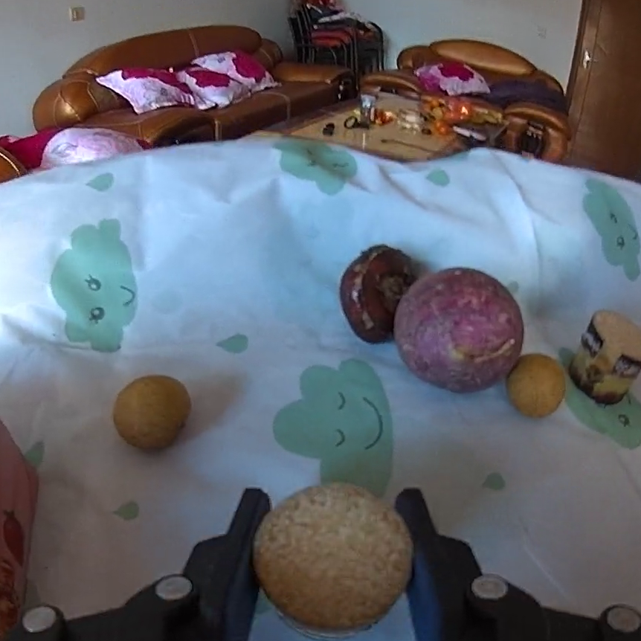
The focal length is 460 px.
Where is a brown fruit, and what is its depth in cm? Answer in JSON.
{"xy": [374, 283], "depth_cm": 18.4}
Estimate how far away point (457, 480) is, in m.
0.152
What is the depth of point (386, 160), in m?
0.215
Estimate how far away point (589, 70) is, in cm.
273.6
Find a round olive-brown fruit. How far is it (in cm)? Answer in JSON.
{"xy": [151, 407], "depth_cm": 14.6}
